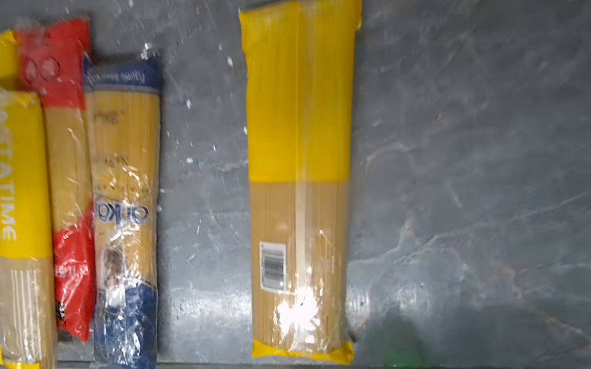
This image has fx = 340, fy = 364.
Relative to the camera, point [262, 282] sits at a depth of 272 millimeters.
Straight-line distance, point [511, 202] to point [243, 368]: 258 millimeters.
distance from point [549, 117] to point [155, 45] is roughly 313 millimeters
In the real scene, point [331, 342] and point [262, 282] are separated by 70 millimeters, point to point.
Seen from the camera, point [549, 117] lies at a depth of 271 millimeters.
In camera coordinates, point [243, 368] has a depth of 308 millimeters.
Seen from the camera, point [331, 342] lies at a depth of 266 millimeters.
